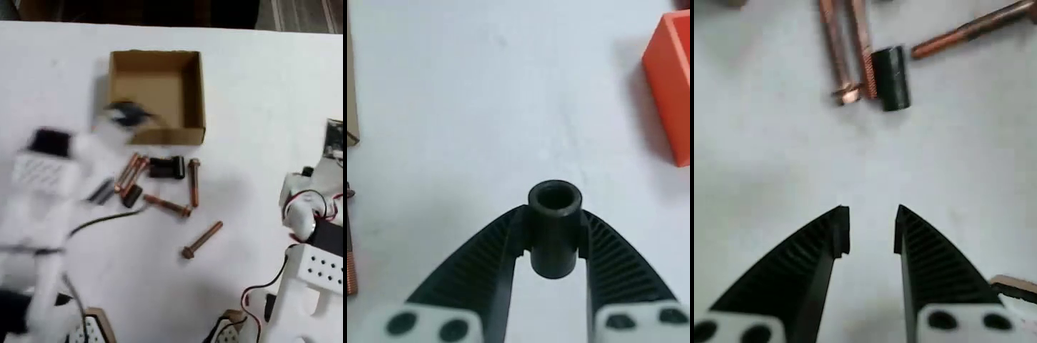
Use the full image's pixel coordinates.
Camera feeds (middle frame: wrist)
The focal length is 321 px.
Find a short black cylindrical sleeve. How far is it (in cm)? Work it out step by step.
Pixel: (555, 251)
Opposite edges: (554, 180), (558, 278)
Size in pixels = √((558 - 554)² + (278 - 180)²) = 98 px
Actual size ≈ 4.3 cm
Distance from the camera = focal length × actual size / size in pixels = 321 × 4.3 / 98 = 14.1 cm
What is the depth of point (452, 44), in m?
0.261
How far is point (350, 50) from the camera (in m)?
0.250
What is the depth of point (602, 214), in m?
0.227
